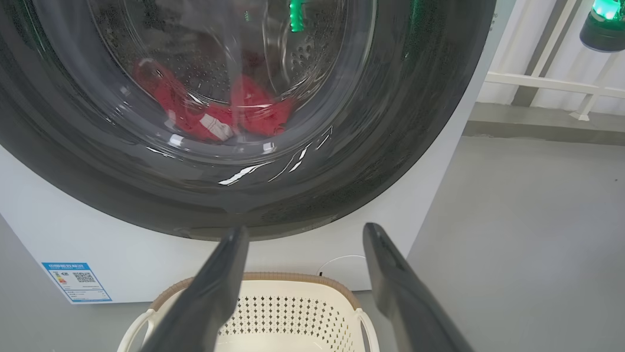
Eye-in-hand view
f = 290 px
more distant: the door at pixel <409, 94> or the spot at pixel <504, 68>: The spot at pixel <504, 68>
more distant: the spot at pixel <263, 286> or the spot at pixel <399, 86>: The spot at pixel <263, 286>
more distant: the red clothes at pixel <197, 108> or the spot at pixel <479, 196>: The spot at pixel <479, 196>
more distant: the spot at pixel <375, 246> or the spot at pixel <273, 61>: The spot at pixel <273, 61>
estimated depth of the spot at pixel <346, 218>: 43.0 centimetres
